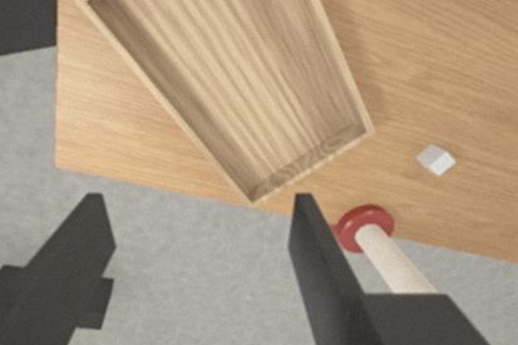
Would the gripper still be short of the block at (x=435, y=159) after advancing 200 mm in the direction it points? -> Yes
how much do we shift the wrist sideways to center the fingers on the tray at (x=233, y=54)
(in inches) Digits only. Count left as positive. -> -0.7
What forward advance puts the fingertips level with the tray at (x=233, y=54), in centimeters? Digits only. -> 25.4
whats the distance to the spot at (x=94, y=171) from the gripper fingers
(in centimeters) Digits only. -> 30.9
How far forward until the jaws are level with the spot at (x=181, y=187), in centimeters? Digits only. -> 25.4
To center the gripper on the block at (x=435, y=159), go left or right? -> right
